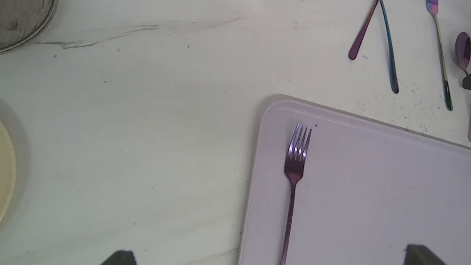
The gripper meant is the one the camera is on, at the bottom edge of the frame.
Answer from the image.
how far is the purple fork seen at (291, 210) in front of gripper along the direction its pointing
Report lengths in centimeters.
About 15.7 cm.

In which lateral direction, left or right, does the purple fork seen at (291, 210) sit relative to the gripper?
Right.

